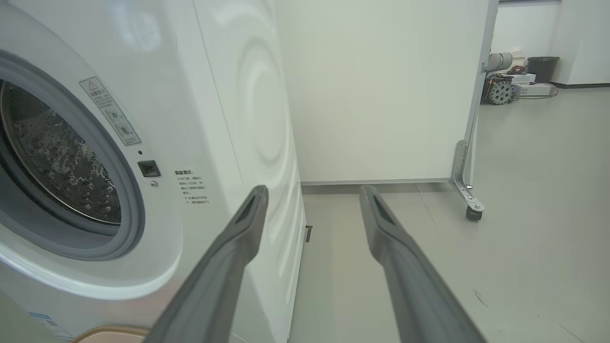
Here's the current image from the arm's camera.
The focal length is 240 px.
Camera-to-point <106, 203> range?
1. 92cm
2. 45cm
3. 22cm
2
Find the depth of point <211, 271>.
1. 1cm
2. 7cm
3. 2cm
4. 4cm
2
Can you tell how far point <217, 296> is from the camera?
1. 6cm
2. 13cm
1
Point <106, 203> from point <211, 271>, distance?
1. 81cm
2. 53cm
2
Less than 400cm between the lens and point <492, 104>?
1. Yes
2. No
1
